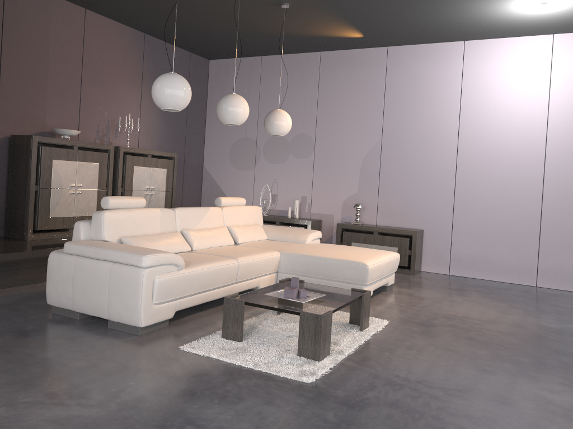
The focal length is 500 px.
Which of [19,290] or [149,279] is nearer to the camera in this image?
[149,279]

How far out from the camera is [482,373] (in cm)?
291

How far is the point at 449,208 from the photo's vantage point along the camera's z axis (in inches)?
251

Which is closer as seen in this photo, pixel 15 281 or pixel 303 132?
pixel 15 281

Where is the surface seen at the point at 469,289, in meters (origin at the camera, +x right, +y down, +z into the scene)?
(2.03, 1.10, 5.50)

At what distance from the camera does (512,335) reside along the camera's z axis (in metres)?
3.75

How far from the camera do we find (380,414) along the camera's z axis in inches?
90.3

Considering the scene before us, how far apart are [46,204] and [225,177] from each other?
3.19 metres

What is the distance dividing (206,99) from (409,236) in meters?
3.98

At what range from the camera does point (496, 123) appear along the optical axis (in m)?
6.12

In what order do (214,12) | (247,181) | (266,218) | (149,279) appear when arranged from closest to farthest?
(149,279), (214,12), (266,218), (247,181)

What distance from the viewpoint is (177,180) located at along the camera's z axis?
765cm

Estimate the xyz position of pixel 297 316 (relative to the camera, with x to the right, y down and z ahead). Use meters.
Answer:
(0.08, 0.99, 3.86)

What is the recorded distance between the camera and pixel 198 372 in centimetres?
266

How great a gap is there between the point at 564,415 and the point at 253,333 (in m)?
1.86

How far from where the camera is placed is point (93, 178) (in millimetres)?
5709

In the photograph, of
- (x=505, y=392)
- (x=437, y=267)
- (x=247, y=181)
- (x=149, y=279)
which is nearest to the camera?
(x=505, y=392)

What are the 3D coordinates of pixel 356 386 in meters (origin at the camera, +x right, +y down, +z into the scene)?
(0.36, 1.03, 2.60)

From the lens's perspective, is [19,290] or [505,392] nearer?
[505,392]

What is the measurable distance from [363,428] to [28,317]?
251 cm

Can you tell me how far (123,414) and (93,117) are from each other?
15.6 feet

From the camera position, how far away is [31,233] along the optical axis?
5.08 meters

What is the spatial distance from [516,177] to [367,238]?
195 centimetres
